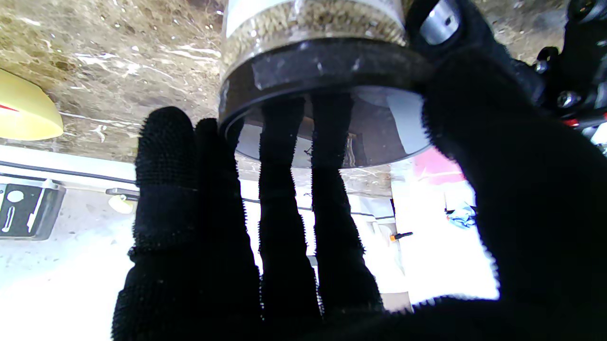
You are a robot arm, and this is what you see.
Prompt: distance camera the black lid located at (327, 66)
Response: 75 millimetres or so.

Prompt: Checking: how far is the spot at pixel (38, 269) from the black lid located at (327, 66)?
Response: I get 635 millimetres.

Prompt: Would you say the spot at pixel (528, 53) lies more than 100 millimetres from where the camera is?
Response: Yes

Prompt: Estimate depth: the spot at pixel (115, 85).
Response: Estimated at 244 millimetres.

